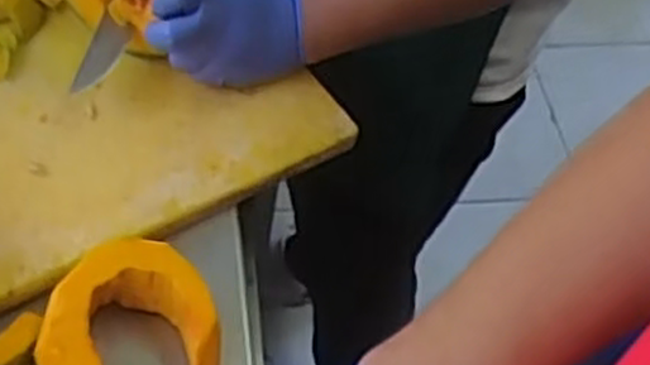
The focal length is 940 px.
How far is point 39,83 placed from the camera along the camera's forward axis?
73.3 cm

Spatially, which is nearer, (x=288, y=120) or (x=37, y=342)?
(x=37, y=342)

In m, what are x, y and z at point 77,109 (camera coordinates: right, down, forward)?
(-0.196, -0.058, 0.728)

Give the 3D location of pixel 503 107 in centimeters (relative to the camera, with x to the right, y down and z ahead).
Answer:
(17.9, -7.6, 96.1)

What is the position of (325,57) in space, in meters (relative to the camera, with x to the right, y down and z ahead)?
(0.000, -0.104, 0.774)

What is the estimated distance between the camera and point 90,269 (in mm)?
609

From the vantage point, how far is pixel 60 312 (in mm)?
596

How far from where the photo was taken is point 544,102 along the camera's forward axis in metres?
1.90

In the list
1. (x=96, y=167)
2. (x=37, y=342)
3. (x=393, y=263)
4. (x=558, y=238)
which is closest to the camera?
(x=558, y=238)

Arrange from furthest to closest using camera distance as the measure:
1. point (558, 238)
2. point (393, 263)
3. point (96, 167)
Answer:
point (393, 263), point (96, 167), point (558, 238)

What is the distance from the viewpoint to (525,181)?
6.289ft

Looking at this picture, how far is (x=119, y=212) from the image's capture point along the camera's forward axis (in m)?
0.68

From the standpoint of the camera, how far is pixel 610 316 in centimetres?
42.6

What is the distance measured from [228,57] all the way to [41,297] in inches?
9.19

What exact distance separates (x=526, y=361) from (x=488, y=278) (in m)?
0.04

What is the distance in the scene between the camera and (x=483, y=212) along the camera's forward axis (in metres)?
1.87

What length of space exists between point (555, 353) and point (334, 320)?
2.922ft

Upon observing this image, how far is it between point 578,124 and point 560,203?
1.77 metres

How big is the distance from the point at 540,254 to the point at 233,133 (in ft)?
1.17

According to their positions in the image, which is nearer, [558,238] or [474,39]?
[558,238]

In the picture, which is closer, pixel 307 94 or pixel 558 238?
pixel 558 238

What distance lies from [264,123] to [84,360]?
249 mm

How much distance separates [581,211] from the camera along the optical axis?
432mm
